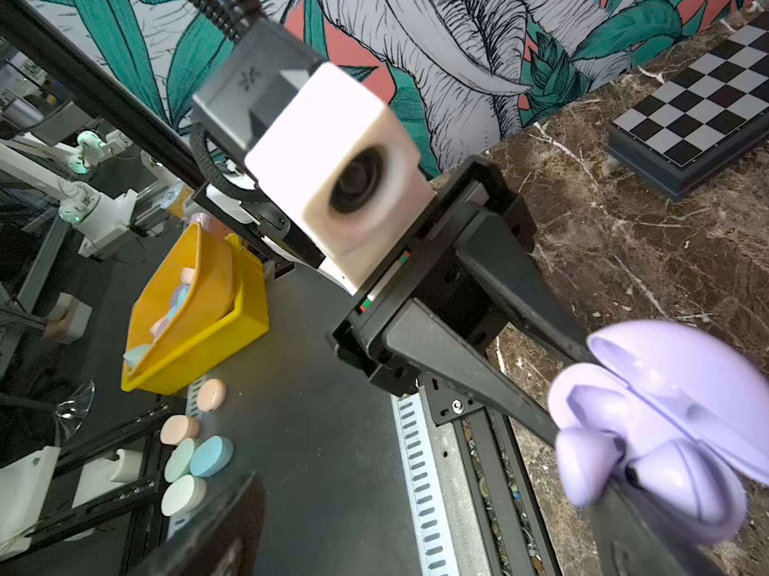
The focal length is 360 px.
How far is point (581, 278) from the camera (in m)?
0.436
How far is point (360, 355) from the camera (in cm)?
15.9
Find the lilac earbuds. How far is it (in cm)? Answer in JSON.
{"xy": [677, 478], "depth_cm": 8.1}
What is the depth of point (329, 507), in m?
0.433
